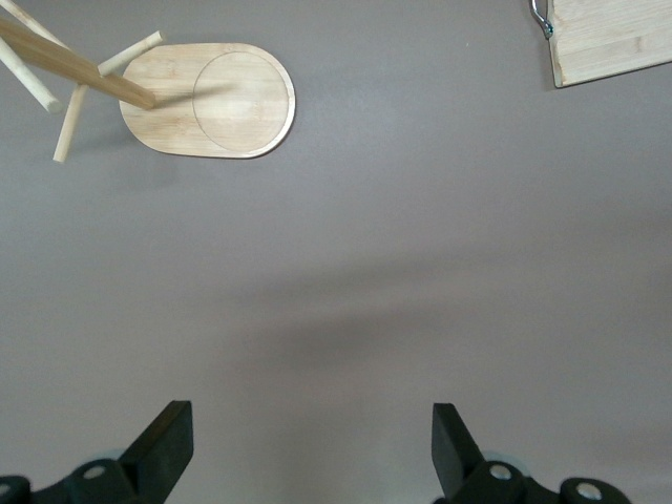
<question>fingertips to the pale board at [225, 95] under 100 centimetres?</question>
<answer>yes</answer>
